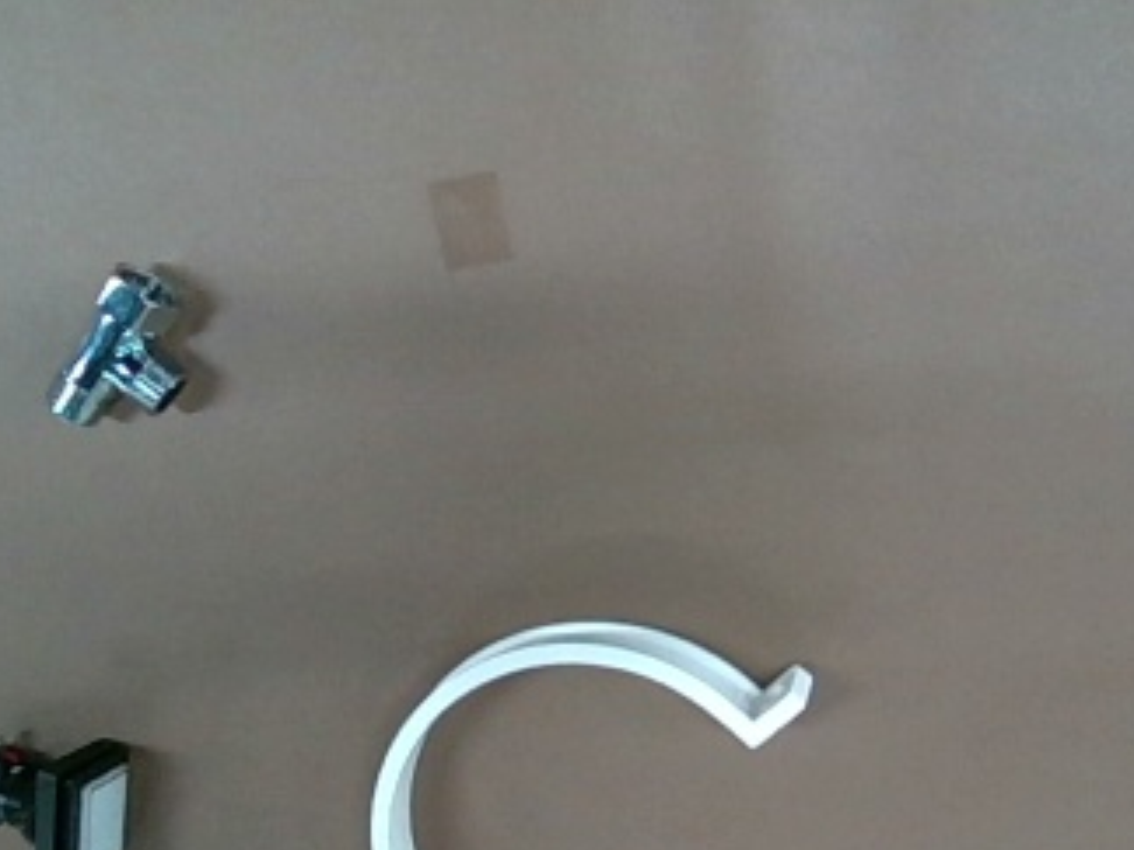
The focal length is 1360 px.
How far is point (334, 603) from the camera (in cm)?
49.0
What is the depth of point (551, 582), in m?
0.477
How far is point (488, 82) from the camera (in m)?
0.436
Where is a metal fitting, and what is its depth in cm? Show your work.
Position in the image: (117, 362)
Opposite edges: (90, 337), (184, 384)
Size in the image = √((184 - 90)² + (384 - 337)²) = 105 px
Real size ≈ 3.5 cm
Depth = focal length · real size / size in the image = 1360 · 3.5 / 105 = 45.3 cm
